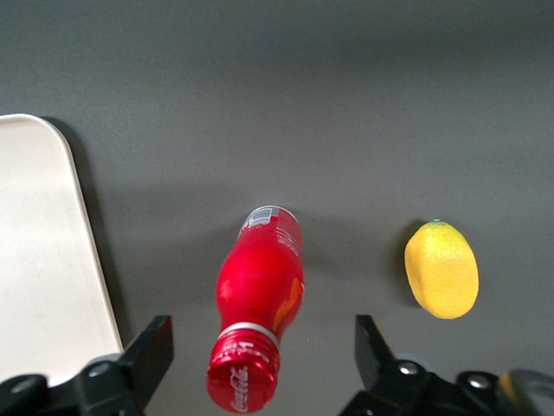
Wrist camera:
Between the yellow lemon at (441, 268) and the bottle at (260, 295), what's closest to the camera?
=> The bottle
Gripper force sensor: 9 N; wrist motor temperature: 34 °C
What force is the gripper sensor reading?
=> 9 N
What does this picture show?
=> A red bottle lies on a plain grey surface between a pale tray on the left and a yellow lemon on the right, with black gripper parts at the bottom edge.
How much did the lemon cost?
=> I can't tell its price from a photo.
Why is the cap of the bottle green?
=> The cap isn't green, it's red.
